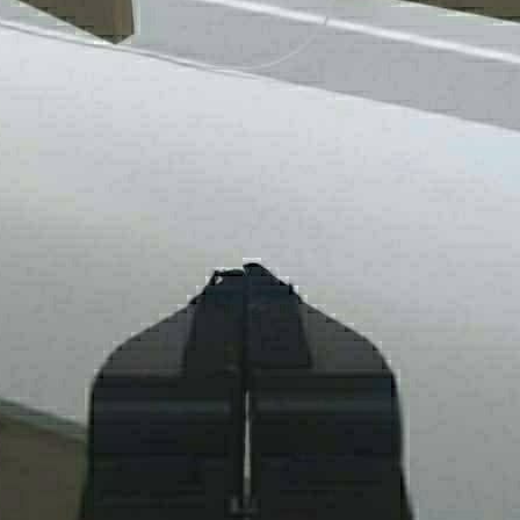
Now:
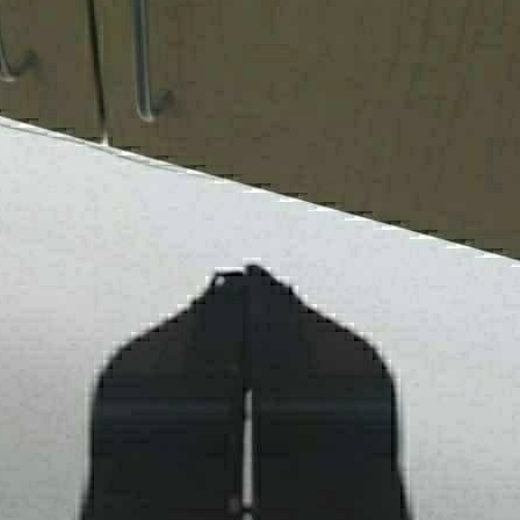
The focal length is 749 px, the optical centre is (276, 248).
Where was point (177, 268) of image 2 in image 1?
[252, 135]
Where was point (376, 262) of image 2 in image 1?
[416, 132]
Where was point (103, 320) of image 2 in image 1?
[197, 171]
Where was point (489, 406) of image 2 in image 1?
[516, 230]
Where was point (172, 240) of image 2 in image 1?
[246, 116]
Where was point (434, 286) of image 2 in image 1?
[465, 149]
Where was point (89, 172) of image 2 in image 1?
[171, 68]
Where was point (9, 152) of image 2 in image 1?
[103, 54]
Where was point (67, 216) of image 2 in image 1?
[158, 99]
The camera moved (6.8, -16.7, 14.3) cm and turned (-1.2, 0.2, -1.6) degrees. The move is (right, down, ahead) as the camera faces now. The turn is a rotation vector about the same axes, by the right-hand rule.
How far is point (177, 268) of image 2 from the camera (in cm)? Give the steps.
In image 1: (252, 135)
Lens distortion: small
Without the rotation = (252, 135) rotated by (1.2, -0.2, 1.6) degrees = (253, 118)
Parallax in y = 118 - 268 = -150 px
Pixels from centre = 118 - 248 = -130 px
Depth = (focal length · move down - pixels from centre · move ahead) / parallax = (749 · (-16.7) - (-130) · 14.3) / (-150) = (-12508.3 - (-1859)) / (-150) = -10649.3 / (-150) = 71.0 cm
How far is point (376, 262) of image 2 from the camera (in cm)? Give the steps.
In image 1: (416, 132)
Lens distortion: small
Without the rotation = (416, 132) rotated by (1.2, -0.2, 1.6) degrees = (417, 120)
Parallax in y = 120 - 262 = -142 px
Pixels from centre = 120 - 248 = -128 px
Depth = (focal length · move down - pixels from centre · move ahead) / parallax = (749 · (-16.7) - (-128) · 14.3) / (-142) = (-12508.3 - (-1830.4)) / (-142) = -10677.9 / (-142) = 75.2 cm
